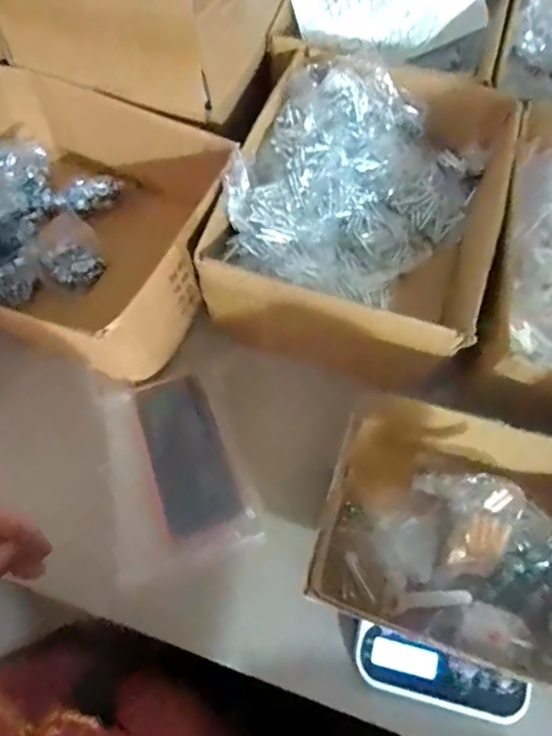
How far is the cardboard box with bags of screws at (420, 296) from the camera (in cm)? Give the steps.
Opposite edges: (397, 68), (327, 368)
Actual size ≈ 33.7 cm
Size in the image = sqrt((397 - 327)^2 + (368 - 68)^2) = 308 px
Focal length ≈ 540 px
Depth = focal length * actual size / size in the image = 540 * 33.7 / 308 = 59.1 cm
